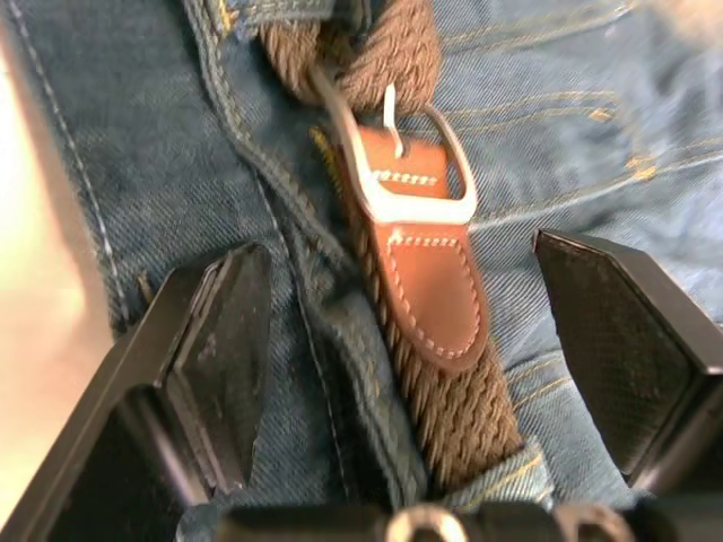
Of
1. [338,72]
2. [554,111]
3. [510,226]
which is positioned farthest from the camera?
[554,111]

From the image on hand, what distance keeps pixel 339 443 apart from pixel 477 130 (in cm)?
10.4

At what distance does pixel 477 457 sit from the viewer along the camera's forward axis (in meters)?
0.087

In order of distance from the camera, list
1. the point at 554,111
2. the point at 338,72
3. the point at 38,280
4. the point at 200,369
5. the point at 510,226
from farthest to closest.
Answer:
1. the point at 554,111
2. the point at 510,226
3. the point at 338,72
4. the point at 38,280
5. the point at 200,369

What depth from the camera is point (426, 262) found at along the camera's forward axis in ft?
0.316

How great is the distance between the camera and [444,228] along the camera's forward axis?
10.2cm

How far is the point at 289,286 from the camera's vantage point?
9.8 cm

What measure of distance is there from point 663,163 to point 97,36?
21.0cm

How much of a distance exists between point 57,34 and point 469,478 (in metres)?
0.123

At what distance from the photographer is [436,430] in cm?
8.6

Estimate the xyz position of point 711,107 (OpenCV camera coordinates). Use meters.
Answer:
(0.173, -0.077, 0.215)

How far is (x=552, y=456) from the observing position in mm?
115

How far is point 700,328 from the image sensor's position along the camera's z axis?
2.37 inches

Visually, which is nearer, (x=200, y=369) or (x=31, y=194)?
(x=200, y=369)

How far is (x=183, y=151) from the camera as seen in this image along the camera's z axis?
0.317 ft

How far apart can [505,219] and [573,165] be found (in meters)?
0.046

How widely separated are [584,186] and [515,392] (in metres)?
0.084

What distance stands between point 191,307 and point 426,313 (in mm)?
47

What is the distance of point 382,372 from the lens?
0.291 ft

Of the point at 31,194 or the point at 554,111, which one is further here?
the point at 554,111

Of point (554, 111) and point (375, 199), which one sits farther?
point (554, 111)

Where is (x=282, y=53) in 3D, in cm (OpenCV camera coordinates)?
(-1.8, -5.0, 10.4)

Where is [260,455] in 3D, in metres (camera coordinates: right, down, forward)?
(-0.020, 0.038, 0.088)
